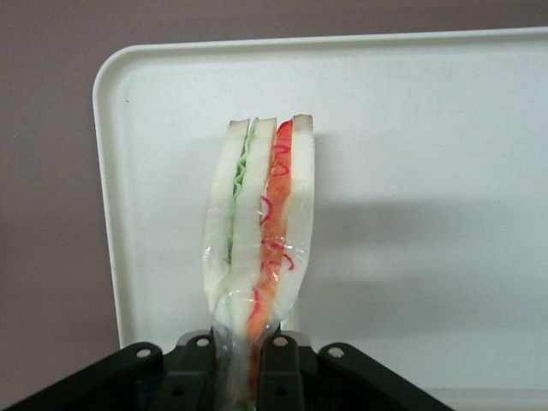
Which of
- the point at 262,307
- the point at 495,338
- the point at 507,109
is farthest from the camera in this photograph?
the point at 495,338

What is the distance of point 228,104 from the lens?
0.221 meters

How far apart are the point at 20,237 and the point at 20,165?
0.054 meters

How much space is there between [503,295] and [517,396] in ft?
0.264

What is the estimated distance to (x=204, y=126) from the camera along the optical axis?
225 millimetres

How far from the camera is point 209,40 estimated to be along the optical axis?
0.217 meters

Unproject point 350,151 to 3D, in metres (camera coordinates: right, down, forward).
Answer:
(0.050, -0.039, 0.222)

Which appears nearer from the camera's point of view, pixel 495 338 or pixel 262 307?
pixel 262 307

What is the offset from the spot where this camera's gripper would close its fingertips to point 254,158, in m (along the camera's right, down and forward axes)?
(0.001, -0.078, 0.004)

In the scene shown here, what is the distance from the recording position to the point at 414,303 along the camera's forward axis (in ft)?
0.778

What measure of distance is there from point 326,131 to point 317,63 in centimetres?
4.3

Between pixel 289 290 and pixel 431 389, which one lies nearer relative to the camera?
pixel 289 290

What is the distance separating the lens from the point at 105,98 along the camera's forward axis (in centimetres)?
22.1

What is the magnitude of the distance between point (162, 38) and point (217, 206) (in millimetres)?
139

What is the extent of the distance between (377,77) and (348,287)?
0.144 meters

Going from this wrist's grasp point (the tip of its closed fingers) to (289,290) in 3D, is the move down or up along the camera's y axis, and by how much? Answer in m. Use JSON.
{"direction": "up", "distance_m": 0.019}

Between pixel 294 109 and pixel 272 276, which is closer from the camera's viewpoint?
pixel 272 276

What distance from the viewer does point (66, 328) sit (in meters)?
0.258

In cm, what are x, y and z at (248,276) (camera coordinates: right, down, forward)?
(-1.1, 2.7, 13.4)

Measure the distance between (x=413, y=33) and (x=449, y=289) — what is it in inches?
6.77

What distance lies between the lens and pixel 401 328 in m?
0.241

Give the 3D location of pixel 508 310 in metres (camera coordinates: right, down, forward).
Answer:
(0.165, 0.072, 0.235)

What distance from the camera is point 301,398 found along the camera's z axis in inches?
3.31

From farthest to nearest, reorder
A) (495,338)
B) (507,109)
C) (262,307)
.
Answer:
(495,338) → (507,109) → (262,307)

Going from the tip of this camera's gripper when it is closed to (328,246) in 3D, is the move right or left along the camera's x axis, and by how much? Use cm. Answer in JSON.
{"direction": "right", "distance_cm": 4.9}

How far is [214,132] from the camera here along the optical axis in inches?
8.85

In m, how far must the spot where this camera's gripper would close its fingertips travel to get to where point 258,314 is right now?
0.037
